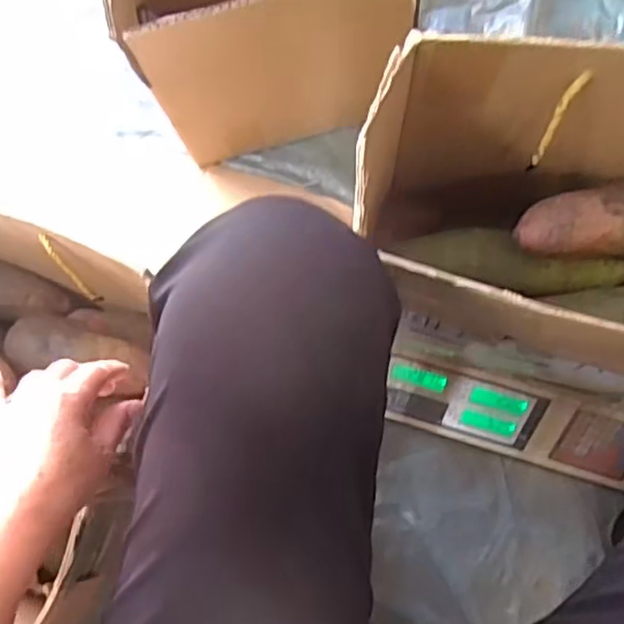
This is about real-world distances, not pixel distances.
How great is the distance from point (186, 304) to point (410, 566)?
1.647ft

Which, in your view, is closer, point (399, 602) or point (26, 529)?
point (26, 529)

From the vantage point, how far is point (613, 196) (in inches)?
20.03

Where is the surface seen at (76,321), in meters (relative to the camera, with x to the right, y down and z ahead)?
(-0.251, 0.014, 0.694)

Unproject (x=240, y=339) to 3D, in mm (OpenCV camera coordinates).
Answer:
(-36, 16, 326)

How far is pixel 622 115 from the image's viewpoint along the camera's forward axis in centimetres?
48.8

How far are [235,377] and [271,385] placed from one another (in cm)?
2.0

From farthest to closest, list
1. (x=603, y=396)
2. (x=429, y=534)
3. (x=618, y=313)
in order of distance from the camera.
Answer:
(x=429, y=534)
(x=603, y=396)
(x=618, y=313)

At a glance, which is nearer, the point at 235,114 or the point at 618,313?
the point at 618,313

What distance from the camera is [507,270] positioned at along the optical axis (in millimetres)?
546

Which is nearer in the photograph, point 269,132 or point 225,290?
point 225,290

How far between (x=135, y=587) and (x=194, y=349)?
137 millimetres

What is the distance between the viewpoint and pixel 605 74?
1.442 ft

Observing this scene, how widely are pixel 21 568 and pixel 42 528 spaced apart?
24 millimetres

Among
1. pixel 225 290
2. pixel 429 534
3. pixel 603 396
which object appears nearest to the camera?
pixel 225 290

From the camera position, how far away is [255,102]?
2.318 feet

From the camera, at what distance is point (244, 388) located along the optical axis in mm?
329

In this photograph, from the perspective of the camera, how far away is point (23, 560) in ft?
1.14

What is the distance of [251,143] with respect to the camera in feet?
2.60

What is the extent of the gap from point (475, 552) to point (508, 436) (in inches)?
5.23

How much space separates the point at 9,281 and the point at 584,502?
25.59 inches

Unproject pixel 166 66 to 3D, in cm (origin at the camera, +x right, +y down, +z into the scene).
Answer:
(-13.1, -21.6, 61.4)

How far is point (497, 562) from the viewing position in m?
0.69
